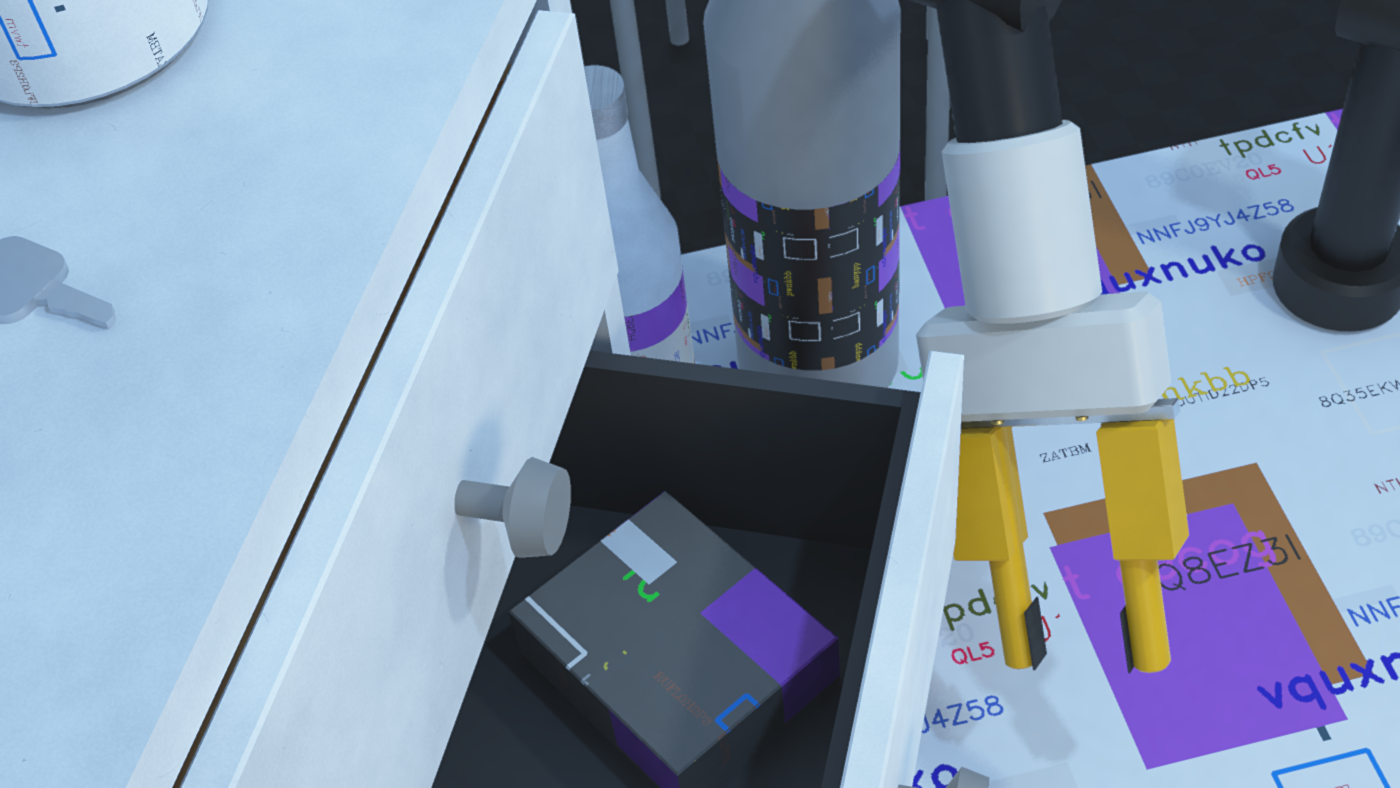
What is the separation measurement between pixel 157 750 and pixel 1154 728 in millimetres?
551

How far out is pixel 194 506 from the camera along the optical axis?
39.6cm

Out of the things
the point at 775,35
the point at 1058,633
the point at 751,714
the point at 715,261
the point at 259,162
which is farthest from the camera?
the point at 715,261

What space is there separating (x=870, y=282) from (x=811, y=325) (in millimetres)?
37

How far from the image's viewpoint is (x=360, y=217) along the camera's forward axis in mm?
453

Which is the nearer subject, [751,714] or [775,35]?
[751,714]

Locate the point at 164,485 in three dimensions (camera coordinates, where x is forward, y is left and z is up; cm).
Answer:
(40.1, 12.2, -2.1)

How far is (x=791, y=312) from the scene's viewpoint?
876 mm

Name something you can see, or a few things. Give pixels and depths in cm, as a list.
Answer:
- box (676, 647): 63.6 cm

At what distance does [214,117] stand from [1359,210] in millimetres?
623

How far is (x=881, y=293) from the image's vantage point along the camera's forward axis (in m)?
0.884

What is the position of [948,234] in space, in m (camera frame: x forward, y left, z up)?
(1.017, -0.143, 0.092)

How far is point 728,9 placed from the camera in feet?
2.519

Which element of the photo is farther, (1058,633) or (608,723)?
(1058,633)

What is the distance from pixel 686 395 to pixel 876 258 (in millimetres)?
243

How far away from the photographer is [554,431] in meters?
0.567

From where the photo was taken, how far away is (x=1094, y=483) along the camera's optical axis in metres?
0.896

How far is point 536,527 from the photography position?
471mm
